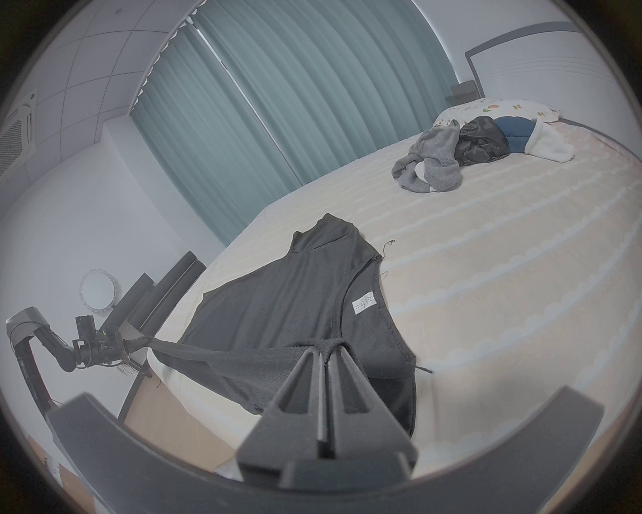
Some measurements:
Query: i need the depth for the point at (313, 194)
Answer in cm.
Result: Maybe 88.4cm.
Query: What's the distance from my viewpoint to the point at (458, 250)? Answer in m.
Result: I'd estimate 0.201m.
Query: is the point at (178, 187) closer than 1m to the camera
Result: nope
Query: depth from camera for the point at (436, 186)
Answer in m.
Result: About 0.320m.
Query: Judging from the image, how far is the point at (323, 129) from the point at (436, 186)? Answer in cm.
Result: The distance is about 135.8cm.
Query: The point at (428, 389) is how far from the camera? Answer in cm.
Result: Close to 11.4cm.
